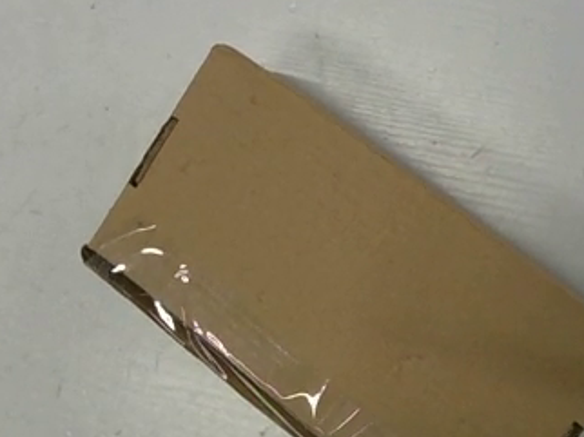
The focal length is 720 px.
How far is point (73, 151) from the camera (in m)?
0.315
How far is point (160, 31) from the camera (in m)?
0.300
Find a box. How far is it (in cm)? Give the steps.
Position in the image: (360, 327)
Edges: (267, 415), (439, 188)
Size in pixels = √((439 − 267)² + (415 − 188)²) = 285 px
Physical size ≈ 9.9 cm
Distance from the camera = focal length × physical size / size in pixels = 720 × 9.9 / 285 = 25.0 cm
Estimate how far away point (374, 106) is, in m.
0.284
